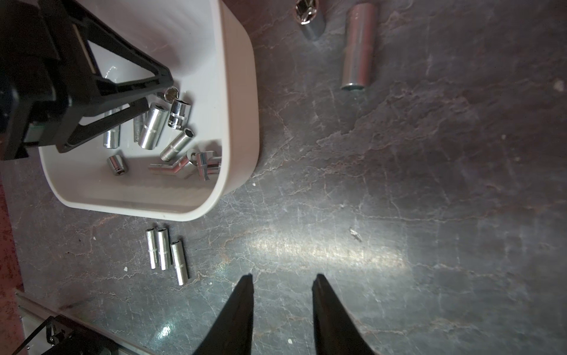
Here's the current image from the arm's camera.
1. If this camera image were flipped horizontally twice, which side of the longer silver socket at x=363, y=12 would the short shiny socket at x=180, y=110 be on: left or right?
Left
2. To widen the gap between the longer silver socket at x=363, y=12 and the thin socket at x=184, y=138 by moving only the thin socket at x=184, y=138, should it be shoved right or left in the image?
Left
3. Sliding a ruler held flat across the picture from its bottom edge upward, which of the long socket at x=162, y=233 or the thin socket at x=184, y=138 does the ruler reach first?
The long socket
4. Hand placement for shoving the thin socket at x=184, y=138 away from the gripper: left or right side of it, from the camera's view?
Right
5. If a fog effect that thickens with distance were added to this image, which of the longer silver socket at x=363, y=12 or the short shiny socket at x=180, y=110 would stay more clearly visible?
The longer silver socket
